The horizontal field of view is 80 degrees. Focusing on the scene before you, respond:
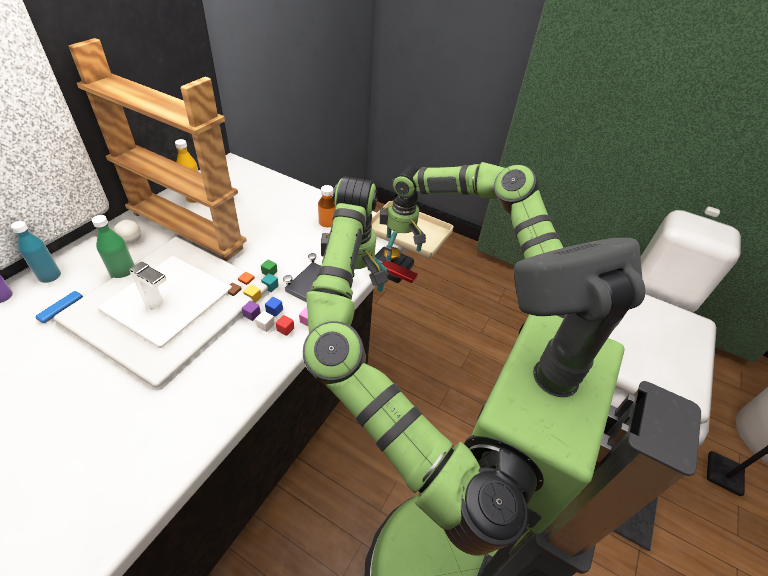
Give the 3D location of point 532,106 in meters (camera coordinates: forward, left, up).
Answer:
(2.123, -0.685, 0.837)

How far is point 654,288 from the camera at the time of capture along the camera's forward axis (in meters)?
1.942

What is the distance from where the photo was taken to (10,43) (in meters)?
1.068

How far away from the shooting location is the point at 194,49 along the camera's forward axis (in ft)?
5.111

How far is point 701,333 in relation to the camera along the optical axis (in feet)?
5.893

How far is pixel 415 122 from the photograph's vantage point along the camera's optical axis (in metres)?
2.710

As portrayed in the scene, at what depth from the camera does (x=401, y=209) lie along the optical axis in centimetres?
118.8

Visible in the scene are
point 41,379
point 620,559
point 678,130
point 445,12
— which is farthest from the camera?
point 445,12

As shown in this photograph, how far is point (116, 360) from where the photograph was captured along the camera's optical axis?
1.141 metres

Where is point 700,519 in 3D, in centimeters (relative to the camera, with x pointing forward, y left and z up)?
(181.7, -124.9, -91.4)

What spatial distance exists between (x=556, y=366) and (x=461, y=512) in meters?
0.238

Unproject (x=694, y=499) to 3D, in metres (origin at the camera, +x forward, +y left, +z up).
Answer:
(1.872, -1.262, -0.860)

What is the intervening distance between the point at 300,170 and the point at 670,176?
174.8cm

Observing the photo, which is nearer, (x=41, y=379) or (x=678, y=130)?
(x=41, y=379)

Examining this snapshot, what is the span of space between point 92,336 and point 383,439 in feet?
3.037

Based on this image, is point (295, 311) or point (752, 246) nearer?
point (295, 311)

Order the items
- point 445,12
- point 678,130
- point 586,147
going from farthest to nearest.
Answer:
point 445,12, point 586,147, point 678,130

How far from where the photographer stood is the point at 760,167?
1820 millimetres

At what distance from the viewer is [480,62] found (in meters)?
2.319

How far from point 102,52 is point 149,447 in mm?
1050

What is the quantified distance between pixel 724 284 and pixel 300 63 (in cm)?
221.9

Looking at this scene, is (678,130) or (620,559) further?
(678,130)

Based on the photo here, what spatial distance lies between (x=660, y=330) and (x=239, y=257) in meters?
1.592
